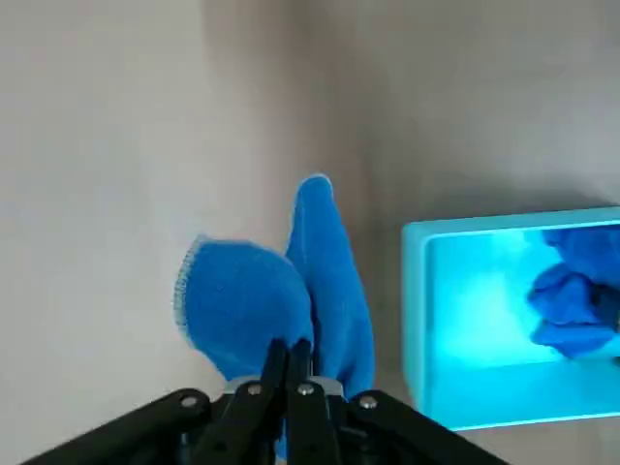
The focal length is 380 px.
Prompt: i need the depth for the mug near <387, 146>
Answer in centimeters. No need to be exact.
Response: The camera can't see the mug from here.

